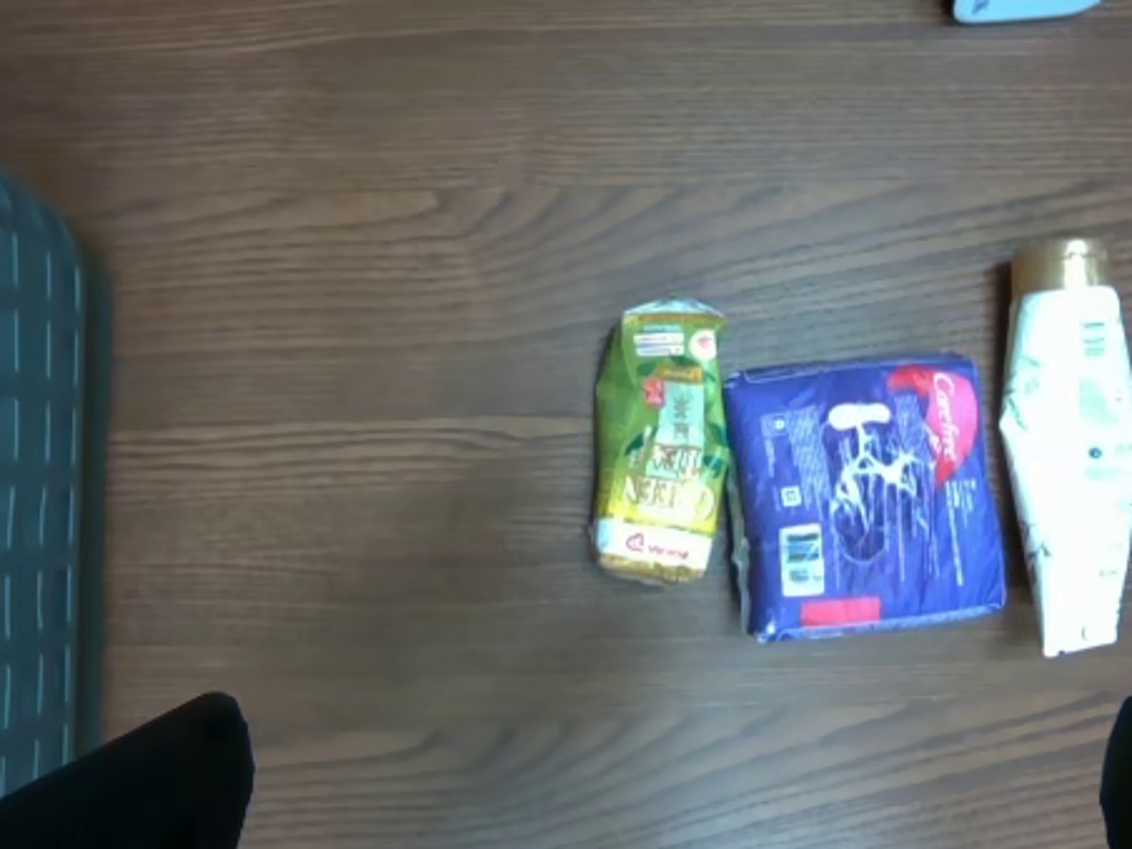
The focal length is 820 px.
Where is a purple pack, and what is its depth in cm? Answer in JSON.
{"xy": [867, 552], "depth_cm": 37.7}
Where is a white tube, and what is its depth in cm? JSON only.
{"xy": [1068, 424], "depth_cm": 41.3}
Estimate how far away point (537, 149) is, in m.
0.441
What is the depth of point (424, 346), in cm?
43.3
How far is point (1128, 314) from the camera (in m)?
0.450
